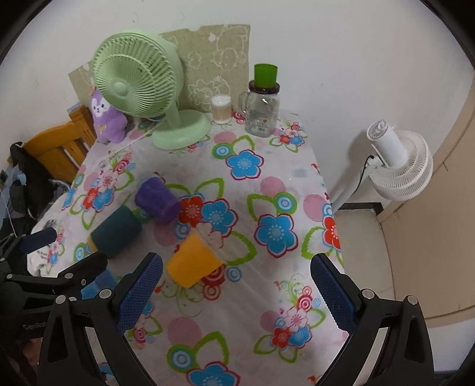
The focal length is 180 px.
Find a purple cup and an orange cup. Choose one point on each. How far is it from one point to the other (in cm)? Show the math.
Purple cup: pixel (157, 199), depth ≈ 30.0 cm
Orange cup: pixel (194, 264), depth ≈ 24.5 cm
Gap in the image plane ≈ 12.3 cm
Depth gap = 30.0 − 24.5 = 5.5 cm
Distance = √(gap in the image plane² + depth gap²) = √(12.3² + 5.5²) = 13.5 cm
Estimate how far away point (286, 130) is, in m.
0.478
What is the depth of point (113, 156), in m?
0.444
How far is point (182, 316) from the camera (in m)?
0.250
